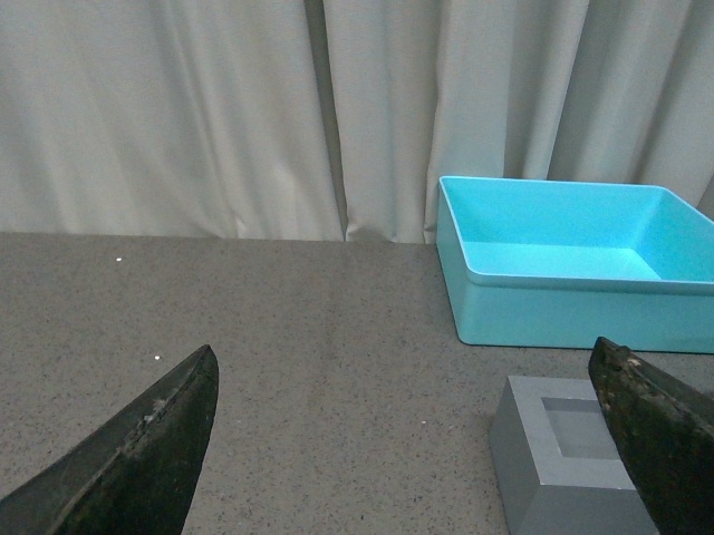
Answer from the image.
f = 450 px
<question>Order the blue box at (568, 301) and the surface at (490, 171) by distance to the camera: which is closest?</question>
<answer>the blue box at (568, 301)</answer>
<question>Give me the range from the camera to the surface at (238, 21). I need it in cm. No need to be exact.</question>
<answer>approx. 51 cm</answer>
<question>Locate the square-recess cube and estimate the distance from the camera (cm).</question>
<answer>(568, 468), 28 cm</answer>
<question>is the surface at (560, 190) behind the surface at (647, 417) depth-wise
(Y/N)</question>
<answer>Y</answer>
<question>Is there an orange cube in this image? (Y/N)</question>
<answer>N</answer>
